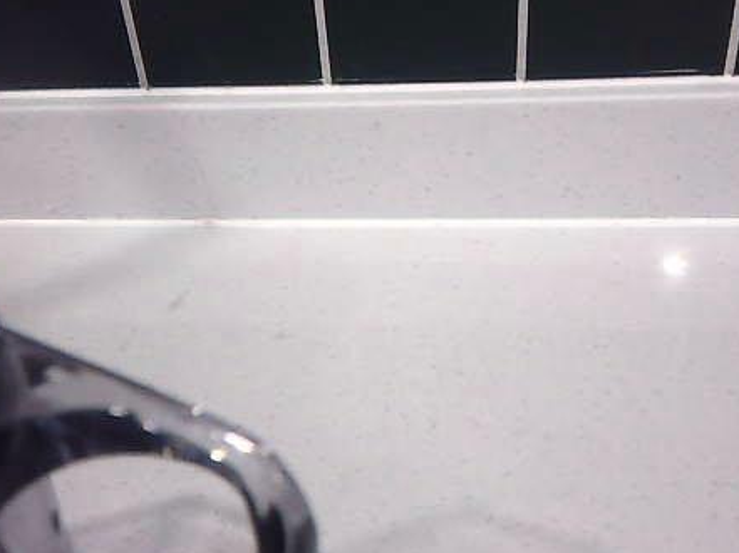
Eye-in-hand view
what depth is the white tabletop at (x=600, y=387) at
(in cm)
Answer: It's 22.3 centimetres away.
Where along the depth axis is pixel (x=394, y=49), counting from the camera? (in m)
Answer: I'd estimate 0.302 metres.
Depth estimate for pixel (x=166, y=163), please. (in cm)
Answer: Estimated at 32.7 centimetres.
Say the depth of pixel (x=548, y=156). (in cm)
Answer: Its depth is about 30.3 centimetres.
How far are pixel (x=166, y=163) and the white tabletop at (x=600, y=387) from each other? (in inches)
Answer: approx 8.0 inches
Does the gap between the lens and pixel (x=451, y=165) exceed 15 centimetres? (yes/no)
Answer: yes
